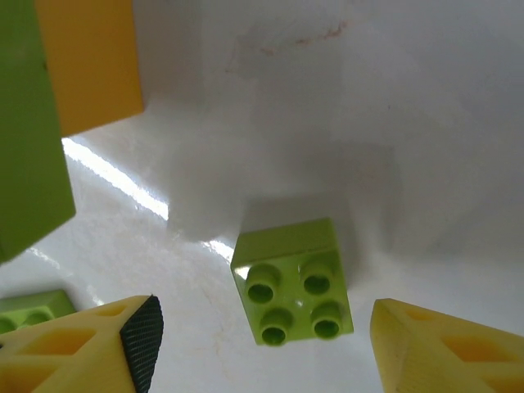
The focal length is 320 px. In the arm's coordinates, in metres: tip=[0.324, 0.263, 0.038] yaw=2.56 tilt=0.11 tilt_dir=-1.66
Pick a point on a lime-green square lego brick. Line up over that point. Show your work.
Lime-green square lego brick: pixel (292, 283)
Spot straight below the gripper: (265, 311)
Offset right in the image ≈ 0.008 m
Offset up in the image ≈ 0.009 m
Image right, in the arm's axes = (cos(yaw), sin(yaw)) = (cos(2.56), sin(2.56)) = (-0.836, 0.549)
Image up, in the arm's axes = (-sin(yaw), cos(yaw)) = (-0.549, -0.836)
Move = offset right × image right + offset up × image up = 0.008 × (-0.836, 0.549) + 0.009 × (-0.549, -0.836) = (-0.012, -0.003) m
Goal = tip + move = (0.324, 0.263) + (-0.012, -0.003) = (0.312, 0.260) m
Length of the move = √((-0.012)² + (-0.003)²) = 0.012 m
Lined up before the move (within 0.02 m)? 0.012 < 0.02, so yes
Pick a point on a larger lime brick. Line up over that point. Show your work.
Larger lime brick: pixel (29, 131)
Spot straight below the gripper: (265, 311)
Offset right in the image ≈ -0.038 m
Offset up in the image ≈ 0.056 m
Image right, in the arm's axes = (cos(yaw), sin(yaw)) = (cos(2.56), sin(2.56)) = (-0.836, 0.549)
Image up, in the arm's axes = (-sin(yaw), cos(yaw)) = (-0.549, -0.836)
Move = offset right × image right + offset up × image up = -0.038 × (-0.836, 0.549) + 0.056 × (-0.549, -0.836) = (0.001, -0.068) m
Goal = tip + move = (0.324, 0.263) + (0.001, -0.068) = (0.325, 0.195) m
Length of the move = √(0.001² + (-0.068)²) = 0.068 m
Lined up before the move (within 0.02 m)? 0.068 ≥ 0.02, so no
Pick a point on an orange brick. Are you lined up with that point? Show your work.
Orange brick: pixel (91, 56)
Spot straight below the gripper: (265, 311)
Offset right in the image ≈ -0.039 m
Offset up in the image ≈ 0.069 m
Image right, in the arm's axes = (cos(yaw), sin(yaw)) = (cos(2.56), sin(2.56)) = (-0.836, 0.549)
Image up, in the arm's axes = (-sin(yaw), cos(yaw)) = (-0.549, -0.836)
Move = offset right × image right + offset up × image up = -0.039 × (-0.836, 0.549) + 0.069 × (-0.549, -0.836) = (-0.005, -0.079) m
Goal = tip + move = (0.324, 0.263) + (-0.005, -0.079) = (0.319, 0.184) m
Length of the move = √((-0.005)² + (-0.079)²) = 0.079 m
Lined up (within 0.02 m)? 0.079 ≥ 0.02, so no
